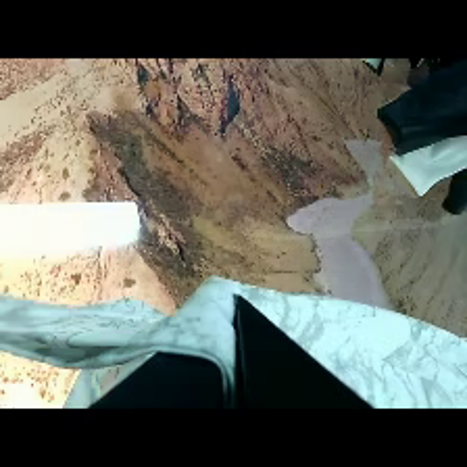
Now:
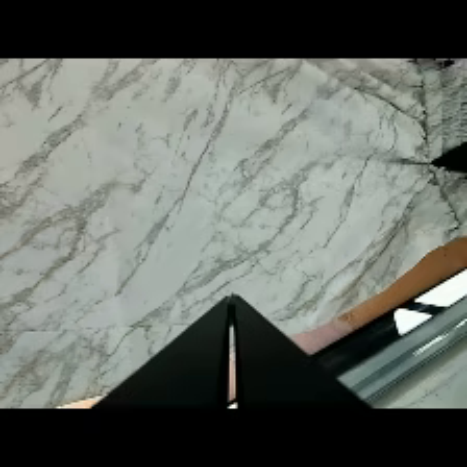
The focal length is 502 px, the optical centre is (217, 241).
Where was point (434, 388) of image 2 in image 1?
out of view
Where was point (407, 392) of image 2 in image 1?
out of view
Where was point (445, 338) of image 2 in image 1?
out of view
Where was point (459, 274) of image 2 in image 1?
out of view
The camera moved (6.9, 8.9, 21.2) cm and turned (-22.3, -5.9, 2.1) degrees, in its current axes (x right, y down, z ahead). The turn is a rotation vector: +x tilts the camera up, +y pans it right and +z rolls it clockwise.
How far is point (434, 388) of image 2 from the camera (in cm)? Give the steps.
In image 1: out of view, so can't triangulate
Depth ≈ 46.5 cm
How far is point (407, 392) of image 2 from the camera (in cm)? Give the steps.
In image 1: out of view, so can't triangulate
Depth ≈ 44.7 cm
